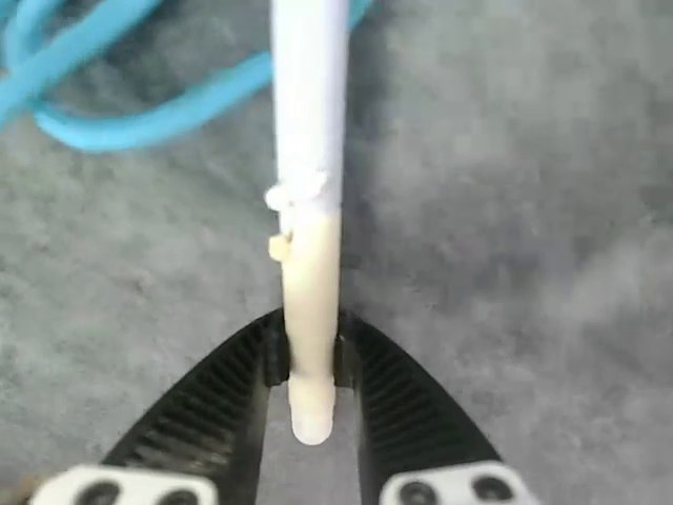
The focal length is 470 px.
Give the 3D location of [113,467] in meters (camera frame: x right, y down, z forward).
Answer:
(-0.037, 0.034, 0.076)

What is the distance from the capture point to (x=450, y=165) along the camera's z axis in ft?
0.320

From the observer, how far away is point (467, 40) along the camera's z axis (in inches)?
3.39

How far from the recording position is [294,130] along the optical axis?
0.080 m

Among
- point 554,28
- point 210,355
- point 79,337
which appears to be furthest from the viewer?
point 79,337

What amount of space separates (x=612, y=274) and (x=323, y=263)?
6.5 centimetres

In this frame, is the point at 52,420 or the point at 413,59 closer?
the point at 413,59

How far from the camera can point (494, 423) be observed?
0.132 m

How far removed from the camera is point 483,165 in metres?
0.097

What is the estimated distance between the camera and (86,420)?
0.145 metres

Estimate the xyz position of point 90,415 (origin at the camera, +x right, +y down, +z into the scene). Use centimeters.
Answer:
(-7.7, 4.9, 14.3)

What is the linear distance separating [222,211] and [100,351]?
0.192ft

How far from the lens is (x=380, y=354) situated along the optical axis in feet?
0.356

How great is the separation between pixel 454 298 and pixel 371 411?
0.114 ft

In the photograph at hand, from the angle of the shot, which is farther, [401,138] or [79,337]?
[79,337]

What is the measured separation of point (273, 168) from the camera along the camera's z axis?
0.329 feet

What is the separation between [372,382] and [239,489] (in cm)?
3.4

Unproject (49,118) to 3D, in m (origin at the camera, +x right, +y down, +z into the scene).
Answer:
(-0.056, -0.025, 0.089)

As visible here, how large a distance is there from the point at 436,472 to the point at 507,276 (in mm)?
49

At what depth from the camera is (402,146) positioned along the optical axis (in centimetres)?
9.6

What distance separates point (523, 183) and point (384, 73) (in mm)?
36

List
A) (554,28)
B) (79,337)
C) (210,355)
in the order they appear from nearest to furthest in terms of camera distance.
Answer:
(554,28)
(210,355)
(79,337)
